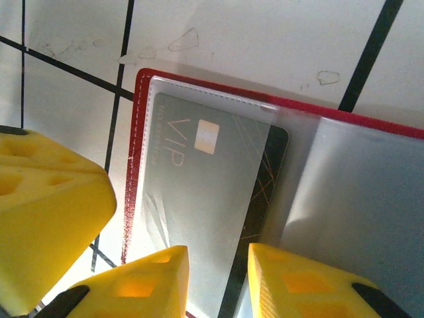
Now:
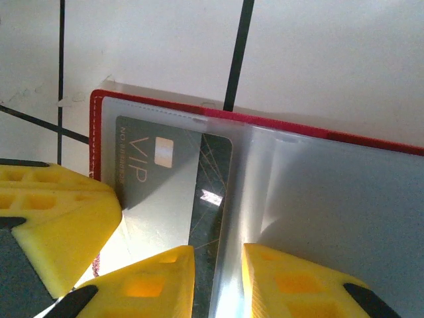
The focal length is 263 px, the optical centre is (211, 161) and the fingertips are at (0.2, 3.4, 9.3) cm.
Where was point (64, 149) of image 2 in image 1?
[121, 113]
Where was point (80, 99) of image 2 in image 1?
[149, 55]
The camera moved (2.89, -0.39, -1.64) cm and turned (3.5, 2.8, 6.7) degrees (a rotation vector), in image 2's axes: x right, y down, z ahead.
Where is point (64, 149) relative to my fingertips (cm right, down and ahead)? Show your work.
Same point in image 1: (121, 113)
Lens distortion: small
Corrected for the turn = (121, 113) rotated by (-3.5, -2.8, -6.7) degrees = (103, 140)
Parallax in x = 103 - 64 = 39 px
Pixels from centre = 103 - 211 = -108 px
Depth = (focal length · move right - pixels from centre · move ahead) / parallax = (263 · 2.89 - (-108) · (-1.64)) / 39 = (760.07 - 177.12) / 39 = 582.95 / 39 = 14.9 cm
Right of the camera = (x - centre x) · depth / focal length = (64 - 211) · 14.9 / 263 = -8.3 cm
Down from the camera = (y - centre y) · depth / focal length = (149 - 161) · 14.9 / 263 = -0.7 cm
Offset = (right, down, depth) - fingertips = (-8.3, -0.7, 14.9) - (0.2, 3.4, 9.3) = (-8.5, -4.1, 5.6) cm
Between the fingers? no
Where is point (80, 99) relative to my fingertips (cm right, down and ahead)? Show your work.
Same point in image 1: (149, 55)
Lens distortion: small
Corrected for the turn = (149, 55) rotated by (-3.5, -2.8, -6.7) degrees = (126, 80)
Parallax in x = 126 - 80 = 46 px
Pixels from centre = 126 - 211 = -85 px
Depth = (focal length · move right - pixels from centre · move ahead) / parallax = (263 · 2.89 - (-85) · (-1.64)) / 46 = (760.07 - 139.4) / 46 = 620.67 / 46 = 13.5 cm
Right of the camera = (x - centre x) · depth / focal length = (80 - 211) · 13.5 / 263 = -6.7 cm
Down from the camera = (y - centre y) · depth / focal length = (99 - 161) · 13.5 / 263 = -3.2 cm
Offset = (right, down, depth) - fingertips = (-6.7, -3.2, 13.5) - (0.2, 3.4, 9.3) = (-6.9, -6.6, 4.2) cm
Between the fingers? no
